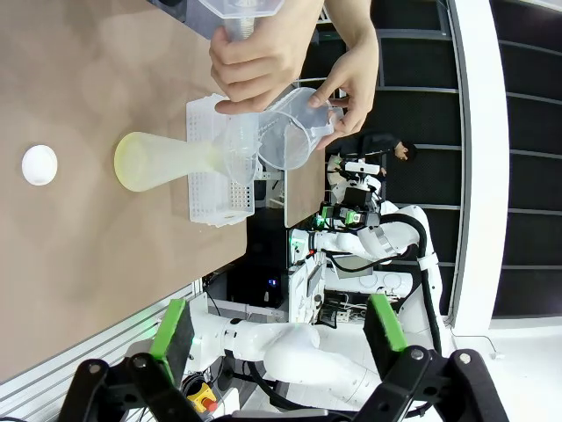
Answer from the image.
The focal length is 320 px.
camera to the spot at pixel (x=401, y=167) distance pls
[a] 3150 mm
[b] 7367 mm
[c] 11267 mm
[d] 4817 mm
d
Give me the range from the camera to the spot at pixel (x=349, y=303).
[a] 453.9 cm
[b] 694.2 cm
a
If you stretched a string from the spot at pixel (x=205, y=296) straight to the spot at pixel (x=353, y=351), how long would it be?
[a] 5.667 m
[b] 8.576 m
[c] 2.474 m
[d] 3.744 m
d
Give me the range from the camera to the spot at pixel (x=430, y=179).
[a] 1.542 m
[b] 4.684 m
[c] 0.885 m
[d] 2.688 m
b
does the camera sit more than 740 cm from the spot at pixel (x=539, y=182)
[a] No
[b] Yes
a
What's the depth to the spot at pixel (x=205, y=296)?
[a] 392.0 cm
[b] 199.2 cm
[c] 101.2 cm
c
